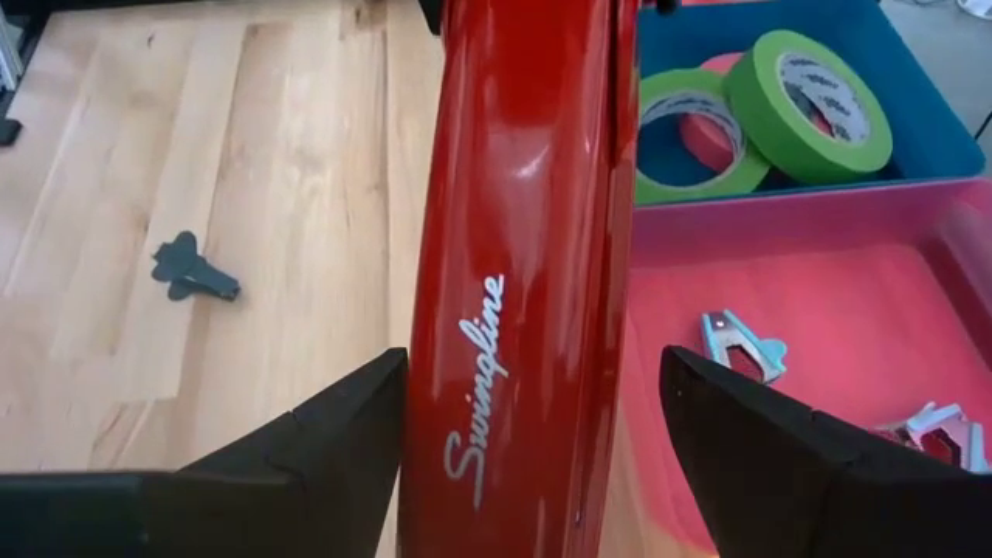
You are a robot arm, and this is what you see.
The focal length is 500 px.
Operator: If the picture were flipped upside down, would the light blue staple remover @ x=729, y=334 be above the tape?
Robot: yes
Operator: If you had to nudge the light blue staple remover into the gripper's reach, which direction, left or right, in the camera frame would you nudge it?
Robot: left
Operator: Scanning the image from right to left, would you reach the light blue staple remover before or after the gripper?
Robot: before
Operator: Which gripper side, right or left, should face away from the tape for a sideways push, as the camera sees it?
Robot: left
